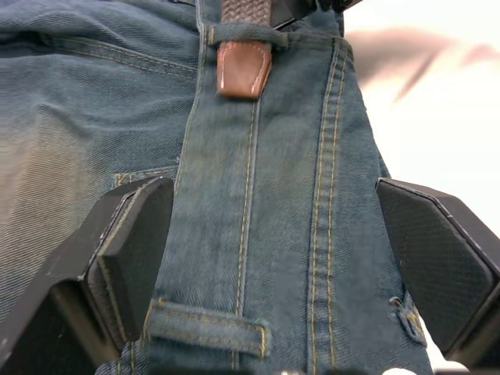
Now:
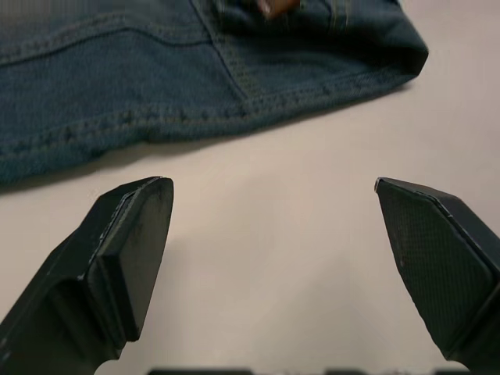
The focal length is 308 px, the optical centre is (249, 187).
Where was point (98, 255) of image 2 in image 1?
on the gripper
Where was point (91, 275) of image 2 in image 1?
on the gripper
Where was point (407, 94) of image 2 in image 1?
hidden
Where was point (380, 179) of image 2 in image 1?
on the gripper
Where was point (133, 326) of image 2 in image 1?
on the gripper
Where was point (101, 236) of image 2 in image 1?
on the gripper
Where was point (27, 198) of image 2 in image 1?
out of view
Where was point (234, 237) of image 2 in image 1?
out of view
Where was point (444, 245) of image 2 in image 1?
on the gripper
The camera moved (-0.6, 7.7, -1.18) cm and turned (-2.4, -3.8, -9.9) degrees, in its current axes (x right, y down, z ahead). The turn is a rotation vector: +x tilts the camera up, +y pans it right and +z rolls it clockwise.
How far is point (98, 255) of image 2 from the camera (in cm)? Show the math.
Same point in image 1: it moves with the camera, so can't triangulate
Depth ≈ 5.7 cm
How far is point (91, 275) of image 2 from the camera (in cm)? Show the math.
Same point in image 1: it moves with the camera, so can't triangulate
Depth ≈ 5.5 cm
